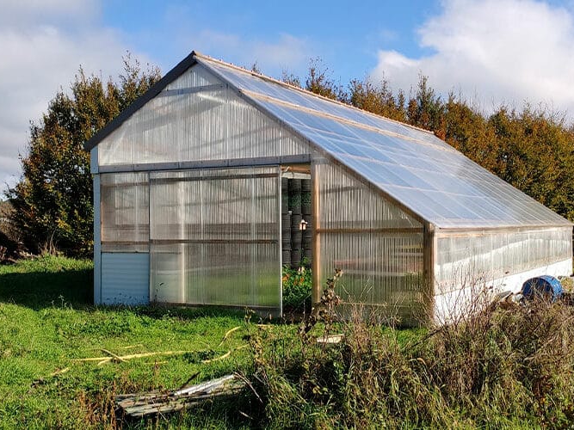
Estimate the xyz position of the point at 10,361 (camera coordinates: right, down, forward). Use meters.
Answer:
(-3.24, 1.73, 7.95)

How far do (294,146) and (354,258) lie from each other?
216 cm

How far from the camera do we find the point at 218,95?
461 inches

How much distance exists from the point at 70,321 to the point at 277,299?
3.31 metres

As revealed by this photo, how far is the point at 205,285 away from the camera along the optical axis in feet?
38.2

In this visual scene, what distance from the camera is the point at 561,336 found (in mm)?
6174

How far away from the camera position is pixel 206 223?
11605 millimetres

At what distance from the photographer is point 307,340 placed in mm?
5869

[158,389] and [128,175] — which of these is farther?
[128,175]

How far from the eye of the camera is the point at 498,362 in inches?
222

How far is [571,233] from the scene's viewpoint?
17593 mm

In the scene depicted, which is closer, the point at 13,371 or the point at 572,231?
the point at 13,371

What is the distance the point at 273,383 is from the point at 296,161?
5.81 meters

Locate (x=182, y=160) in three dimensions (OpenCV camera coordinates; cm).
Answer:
(-187, -98, 1194)

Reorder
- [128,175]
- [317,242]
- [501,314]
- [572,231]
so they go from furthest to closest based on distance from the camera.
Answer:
[572,231]
[128,175]
[317,242]
[501,314]

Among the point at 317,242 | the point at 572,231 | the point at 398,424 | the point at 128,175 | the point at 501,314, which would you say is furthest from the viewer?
the point at 572,231

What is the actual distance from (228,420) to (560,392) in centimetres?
284

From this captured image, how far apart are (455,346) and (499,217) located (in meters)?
7.41

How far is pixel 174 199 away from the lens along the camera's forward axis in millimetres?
12009

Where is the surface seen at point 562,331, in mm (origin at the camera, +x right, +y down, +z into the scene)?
(2574, 1090, 6090)

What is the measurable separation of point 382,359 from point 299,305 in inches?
235

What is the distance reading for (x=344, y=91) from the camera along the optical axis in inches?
1057

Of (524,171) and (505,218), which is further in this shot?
(524,171)
